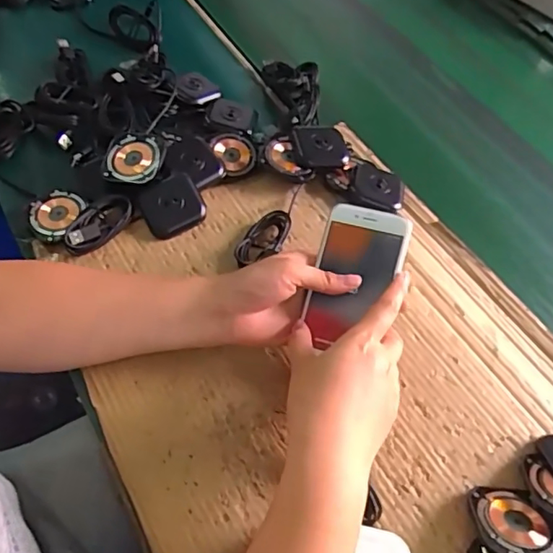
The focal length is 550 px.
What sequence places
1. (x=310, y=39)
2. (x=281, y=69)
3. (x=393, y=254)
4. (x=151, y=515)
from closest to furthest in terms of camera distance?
(x=151, y=515), (x=393, y=254), (x=281, y=69), (x=310, y=39)

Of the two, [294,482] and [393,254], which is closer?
[294,482]

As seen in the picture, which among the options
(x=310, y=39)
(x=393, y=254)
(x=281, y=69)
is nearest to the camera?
(x=393, y=254)

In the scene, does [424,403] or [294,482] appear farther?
[424,403]

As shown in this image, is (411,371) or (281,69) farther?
(281,69)

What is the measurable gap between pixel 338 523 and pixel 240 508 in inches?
4.13

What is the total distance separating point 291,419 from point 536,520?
0.20m

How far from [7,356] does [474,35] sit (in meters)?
0.74

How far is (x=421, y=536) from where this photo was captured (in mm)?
404

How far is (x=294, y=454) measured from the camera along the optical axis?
1.135 feet

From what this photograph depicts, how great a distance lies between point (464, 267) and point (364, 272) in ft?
0.54

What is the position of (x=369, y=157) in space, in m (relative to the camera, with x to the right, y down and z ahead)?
(0.105, -0.136, 0.633)

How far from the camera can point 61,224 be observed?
0.53 metres

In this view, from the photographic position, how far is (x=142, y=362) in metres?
0.46

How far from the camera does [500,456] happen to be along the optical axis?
0.44 metres

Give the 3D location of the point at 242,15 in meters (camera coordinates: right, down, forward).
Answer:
(-0.052, -0.388, 0.819)

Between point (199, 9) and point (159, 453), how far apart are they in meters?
0.63

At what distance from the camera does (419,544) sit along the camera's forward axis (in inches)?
15.77

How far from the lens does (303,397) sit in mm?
360

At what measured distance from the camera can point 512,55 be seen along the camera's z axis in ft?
2.54

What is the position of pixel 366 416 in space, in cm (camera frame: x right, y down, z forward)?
(5.9, 9.2, 36.5)

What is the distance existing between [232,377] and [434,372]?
0.17 meters

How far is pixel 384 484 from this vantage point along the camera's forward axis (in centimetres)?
42.3
